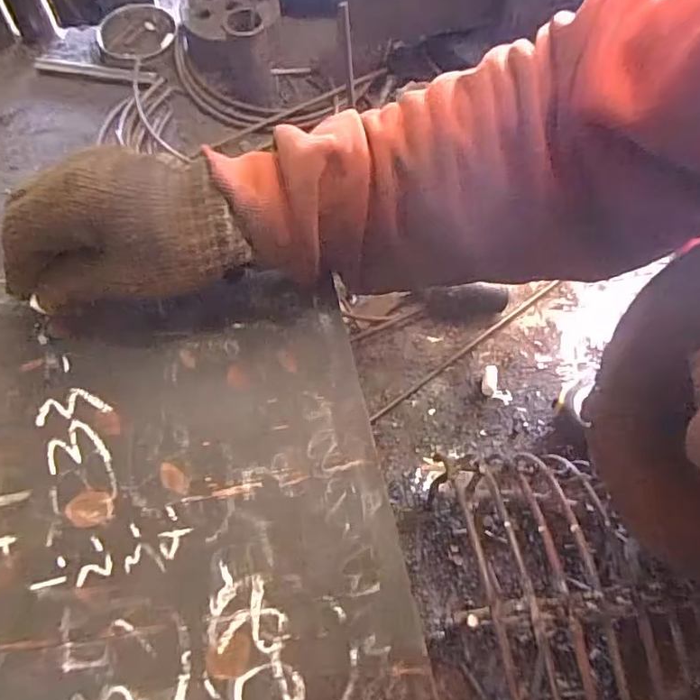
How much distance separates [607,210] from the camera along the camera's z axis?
1.144 ft

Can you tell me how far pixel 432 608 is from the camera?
38.9 centimetres

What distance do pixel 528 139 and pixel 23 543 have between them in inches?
14.13

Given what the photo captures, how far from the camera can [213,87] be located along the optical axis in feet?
2.18

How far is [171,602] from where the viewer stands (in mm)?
291

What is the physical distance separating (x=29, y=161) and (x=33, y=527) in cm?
45.0

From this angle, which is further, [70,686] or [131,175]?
[131,175]

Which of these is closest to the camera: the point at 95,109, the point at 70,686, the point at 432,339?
the point at 70,686

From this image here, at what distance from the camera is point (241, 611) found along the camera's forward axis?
0.963 ft

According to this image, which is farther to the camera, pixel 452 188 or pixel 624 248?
pixel 624 248

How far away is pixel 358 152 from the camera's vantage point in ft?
1.11

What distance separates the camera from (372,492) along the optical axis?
342mm

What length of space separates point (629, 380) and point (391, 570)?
16.7 centimetres

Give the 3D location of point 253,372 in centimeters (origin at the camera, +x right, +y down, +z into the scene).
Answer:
(-6.6, 1.7, 38.0)

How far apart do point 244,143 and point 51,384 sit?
373 millimetres

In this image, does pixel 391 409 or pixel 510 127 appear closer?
pixel 510 127

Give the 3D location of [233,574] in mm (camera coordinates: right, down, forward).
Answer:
(-67, 130, 304)

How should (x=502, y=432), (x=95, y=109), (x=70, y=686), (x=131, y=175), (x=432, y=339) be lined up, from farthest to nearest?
1. (x=95, y=109)
2. (x=432, y=339)
3. (x=502, y=432)
4. (x=131, y=175)
5. (x=70, y=686)

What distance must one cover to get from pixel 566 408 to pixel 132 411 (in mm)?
323

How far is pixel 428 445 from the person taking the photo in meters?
0.46

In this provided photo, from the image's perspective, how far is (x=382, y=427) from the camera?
47.0cm

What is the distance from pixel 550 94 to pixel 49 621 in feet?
1.27

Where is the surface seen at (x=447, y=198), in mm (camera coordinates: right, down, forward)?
(58, -87, 353)
